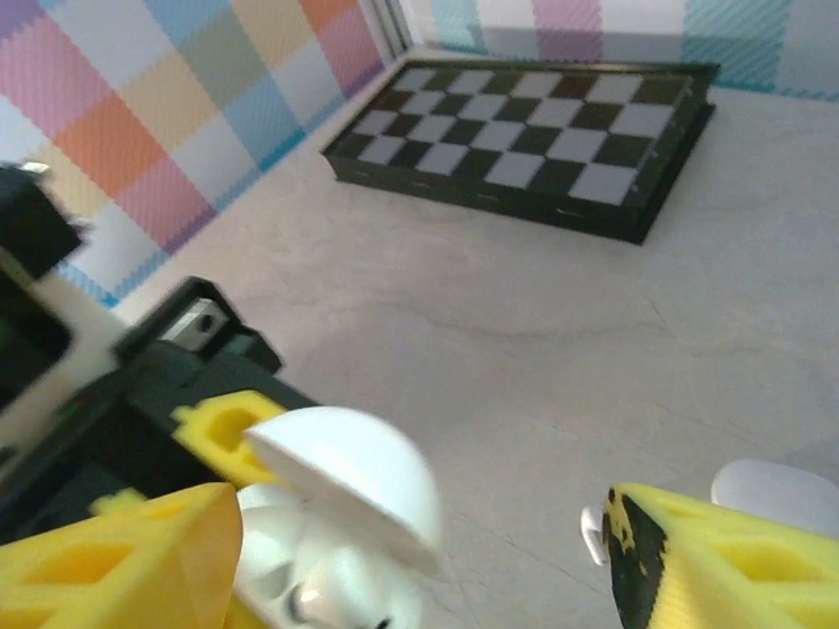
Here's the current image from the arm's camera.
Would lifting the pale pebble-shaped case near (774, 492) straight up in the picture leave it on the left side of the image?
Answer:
No.
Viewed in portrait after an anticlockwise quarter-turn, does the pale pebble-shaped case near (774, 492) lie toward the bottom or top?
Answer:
Top.
